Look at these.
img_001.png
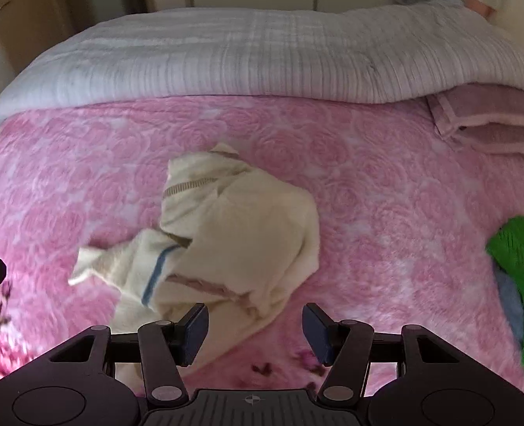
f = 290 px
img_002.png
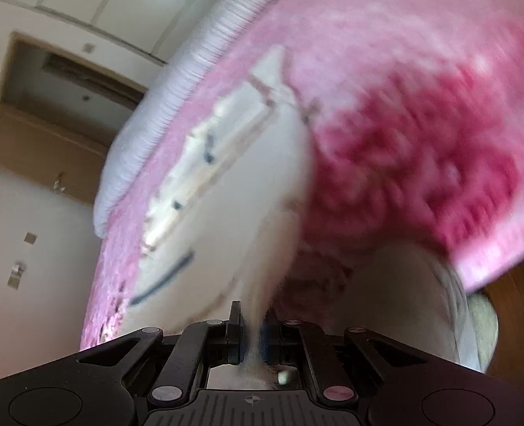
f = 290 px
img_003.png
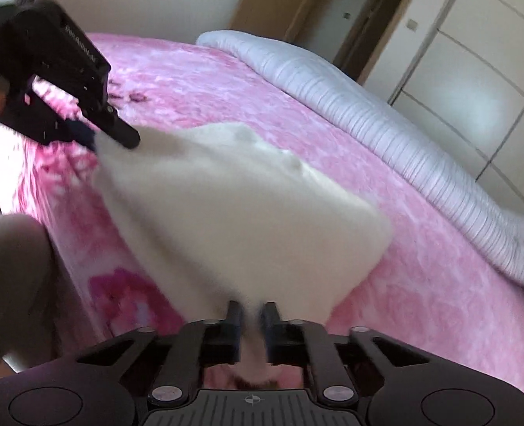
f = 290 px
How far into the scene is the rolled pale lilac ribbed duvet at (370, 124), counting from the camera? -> 83.9cm
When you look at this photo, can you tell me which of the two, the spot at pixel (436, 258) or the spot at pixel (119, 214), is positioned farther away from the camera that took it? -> The spot at pixel (436, 258)
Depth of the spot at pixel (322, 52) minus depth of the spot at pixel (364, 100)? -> 146.8cm
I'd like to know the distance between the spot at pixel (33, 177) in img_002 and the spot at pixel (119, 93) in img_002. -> 124.2cm
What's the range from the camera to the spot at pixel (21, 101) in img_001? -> 73.7cm
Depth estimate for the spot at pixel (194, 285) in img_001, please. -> 35.8cm
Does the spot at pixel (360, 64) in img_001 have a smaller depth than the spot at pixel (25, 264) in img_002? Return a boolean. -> True
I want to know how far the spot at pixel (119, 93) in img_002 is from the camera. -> 255.0cm
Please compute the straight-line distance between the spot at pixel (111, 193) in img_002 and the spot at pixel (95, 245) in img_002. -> 106.4cm
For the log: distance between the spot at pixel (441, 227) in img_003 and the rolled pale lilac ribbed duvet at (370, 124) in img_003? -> 40.0cm
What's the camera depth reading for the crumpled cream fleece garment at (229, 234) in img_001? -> 42.6cm
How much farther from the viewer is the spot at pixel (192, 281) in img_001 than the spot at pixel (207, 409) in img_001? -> 31.3cm
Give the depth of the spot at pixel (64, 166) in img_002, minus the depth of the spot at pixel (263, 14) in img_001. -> 111.6cm
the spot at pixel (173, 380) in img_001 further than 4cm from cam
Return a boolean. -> True
